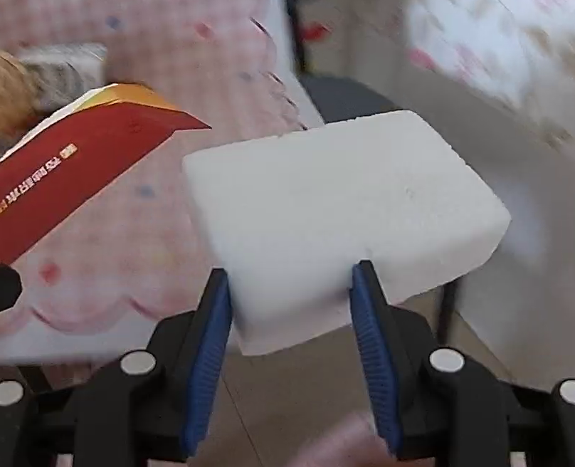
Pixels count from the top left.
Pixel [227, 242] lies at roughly 117 mm from the camera.
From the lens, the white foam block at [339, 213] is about 127 mm away.
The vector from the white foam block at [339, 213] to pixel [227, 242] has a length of 34 mm.
